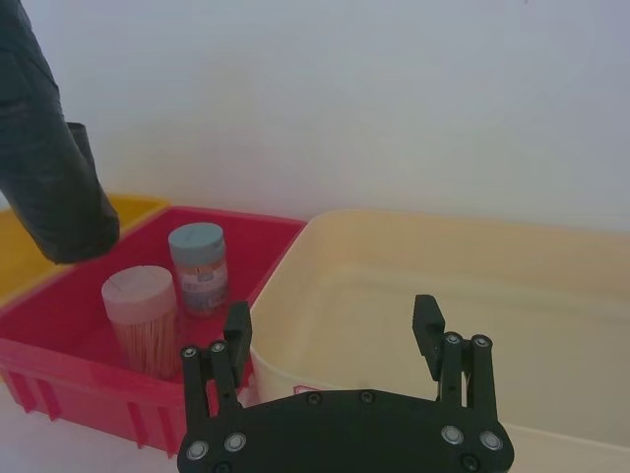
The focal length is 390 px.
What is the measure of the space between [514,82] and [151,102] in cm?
38.2

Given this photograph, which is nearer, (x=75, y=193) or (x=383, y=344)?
(x=75, y=193)

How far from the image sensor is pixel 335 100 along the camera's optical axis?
384 mm

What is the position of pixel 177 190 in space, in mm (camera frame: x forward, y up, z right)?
(493, 58, -178)

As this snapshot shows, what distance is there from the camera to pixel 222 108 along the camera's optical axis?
0.43 metres

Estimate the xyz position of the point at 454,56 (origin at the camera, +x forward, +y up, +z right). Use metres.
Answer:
(0.334, 0.156, 0.120)

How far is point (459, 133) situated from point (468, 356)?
0.898 ft

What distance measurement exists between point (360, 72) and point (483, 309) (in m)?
0.26

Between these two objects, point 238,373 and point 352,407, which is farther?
point 238,373

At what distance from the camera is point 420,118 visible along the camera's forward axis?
367mm

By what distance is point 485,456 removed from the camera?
0.09 metres

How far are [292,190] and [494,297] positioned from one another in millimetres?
243

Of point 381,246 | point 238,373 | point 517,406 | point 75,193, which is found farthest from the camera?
point 381,246

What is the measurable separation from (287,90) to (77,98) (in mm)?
279

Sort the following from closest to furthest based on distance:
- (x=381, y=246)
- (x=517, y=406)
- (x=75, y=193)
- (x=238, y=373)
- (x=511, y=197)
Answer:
(x=238, y=373), (x=75, y=193), (x=517, y=406), (x=511, y=197), (x=381, y=246)

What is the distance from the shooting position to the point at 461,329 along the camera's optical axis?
13.96 inches

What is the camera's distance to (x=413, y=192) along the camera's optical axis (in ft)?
1.32

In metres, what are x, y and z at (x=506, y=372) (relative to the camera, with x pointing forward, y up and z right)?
(0.310, -0.110, 0.153)

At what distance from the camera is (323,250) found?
0.42 metres

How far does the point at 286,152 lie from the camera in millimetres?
426

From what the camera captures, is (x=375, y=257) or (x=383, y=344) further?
(x=375, y=257)

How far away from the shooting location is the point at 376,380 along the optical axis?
1.017 feet

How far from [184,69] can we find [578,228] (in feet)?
1.43
